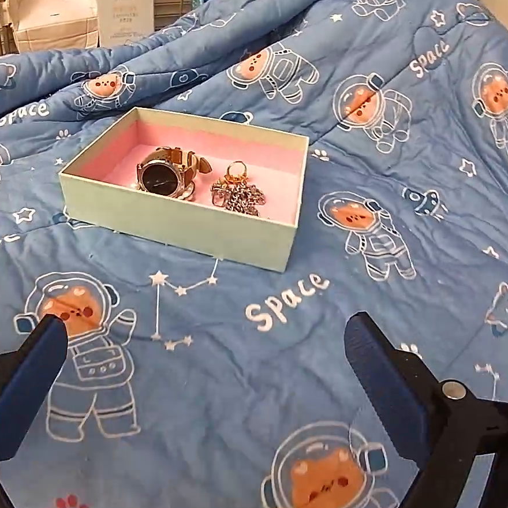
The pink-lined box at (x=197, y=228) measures 8.6 inches across.
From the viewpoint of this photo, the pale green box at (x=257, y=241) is 10.3 inches away.
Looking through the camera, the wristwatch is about 12.7 inches away.
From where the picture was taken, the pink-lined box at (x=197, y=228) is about 10.6 inches away.
